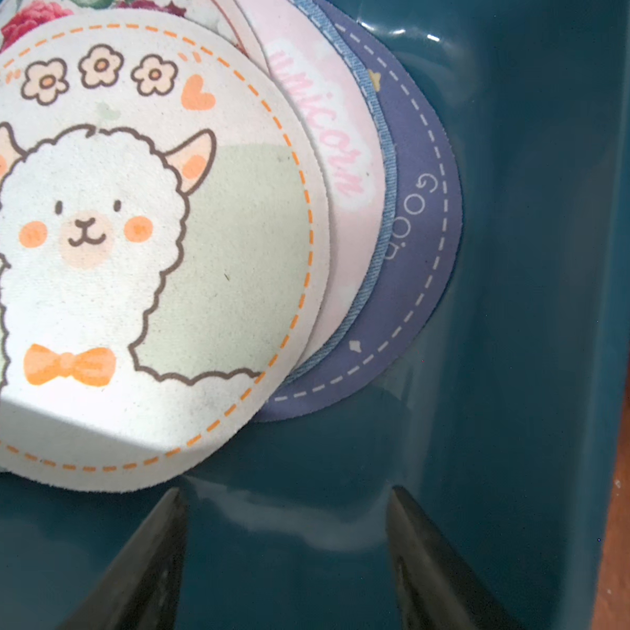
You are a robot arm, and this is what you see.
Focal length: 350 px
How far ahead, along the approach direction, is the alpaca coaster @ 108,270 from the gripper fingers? Close to 6.3 cm.
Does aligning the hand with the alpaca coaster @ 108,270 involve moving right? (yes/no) no
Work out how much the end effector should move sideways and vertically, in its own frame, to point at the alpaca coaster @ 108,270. Go 7.0 cm to the left and 4.1 cm up.
